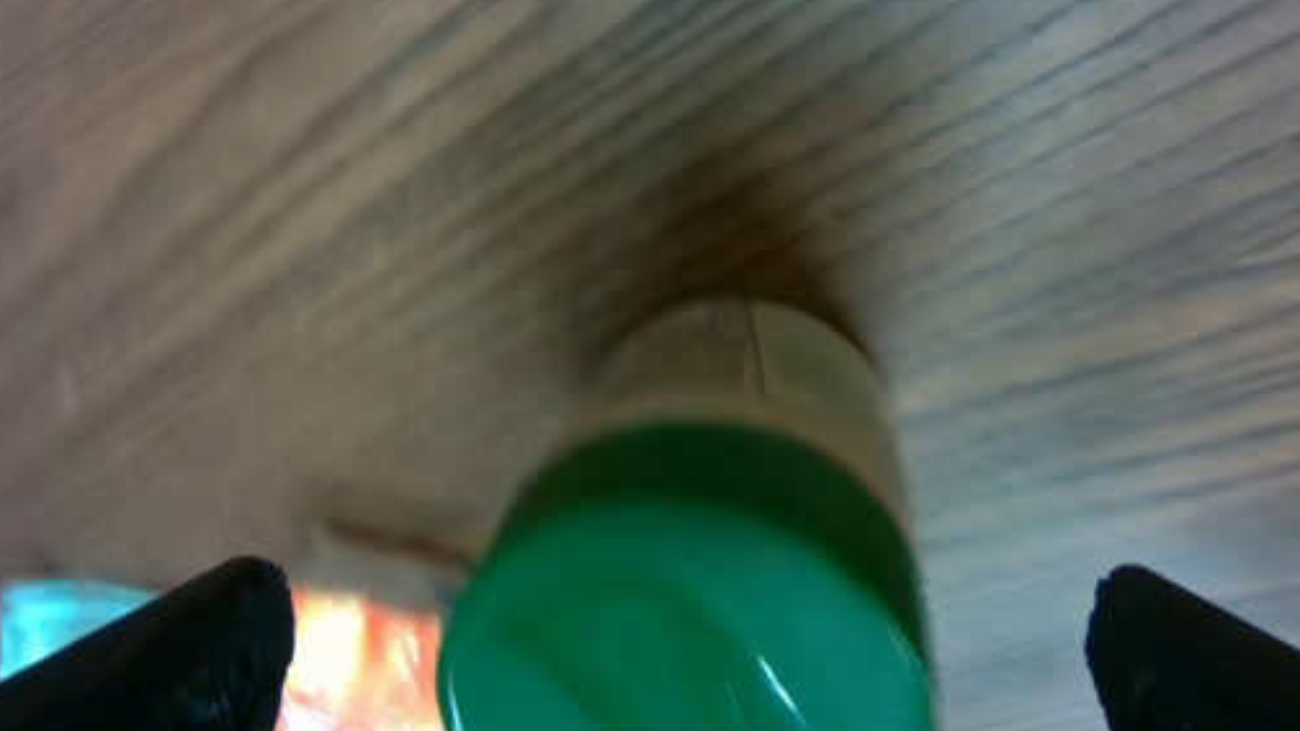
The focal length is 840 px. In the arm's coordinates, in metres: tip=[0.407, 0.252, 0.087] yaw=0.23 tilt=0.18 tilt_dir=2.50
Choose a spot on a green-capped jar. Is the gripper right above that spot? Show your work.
Green-capped jar: pixel (688, 621)
Where the gripper would land: (693, 604)
Error right in the picture ≈ 0.000 m
Error up in the picture ≈ 0.001 m
Picture right, in the arm's axes = (cos(yaw), sin(yaw)) = (cos(0.23), sin(0.23)) = (0.974, 0.228)
Picture up, in the arm's axes = (-sin(yaw), cos(yaw)) = (-0.228, 0.974)
Move = error right · picture right + error up · picture up = 0.000 · (0.974, 0.228) + 0.001 · (-0.228, 0.974) = (0.000, 0.001) m
Target = tip + move = (0.407, 0.252) + (0.000, 0.001) = (0.407, 0.253) m
Distance to move = √(0.000² + 0.001²) = 0.001 m
Lined up (within 0.02 m)? 0.001 < 0.02, so yes
